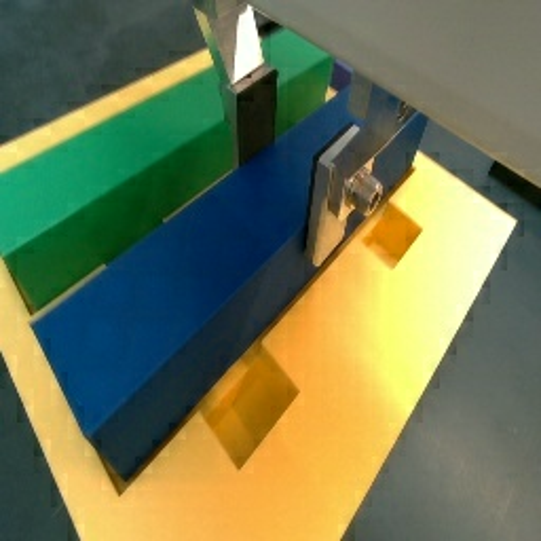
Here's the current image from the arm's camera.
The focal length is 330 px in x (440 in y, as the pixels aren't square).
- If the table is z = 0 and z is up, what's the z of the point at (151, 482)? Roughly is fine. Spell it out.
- five centimetres
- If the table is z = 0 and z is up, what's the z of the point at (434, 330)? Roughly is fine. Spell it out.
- five centimetres
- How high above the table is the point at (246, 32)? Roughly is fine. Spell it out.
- twelve centimetres
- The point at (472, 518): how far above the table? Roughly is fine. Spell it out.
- zero centimetres
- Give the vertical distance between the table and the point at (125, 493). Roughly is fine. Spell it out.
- five centimetres
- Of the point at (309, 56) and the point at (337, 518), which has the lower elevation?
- the point at (337, 518)
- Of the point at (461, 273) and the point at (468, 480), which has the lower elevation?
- the point at (468, 480)
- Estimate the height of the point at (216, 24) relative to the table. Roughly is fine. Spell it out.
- twelve centimetres
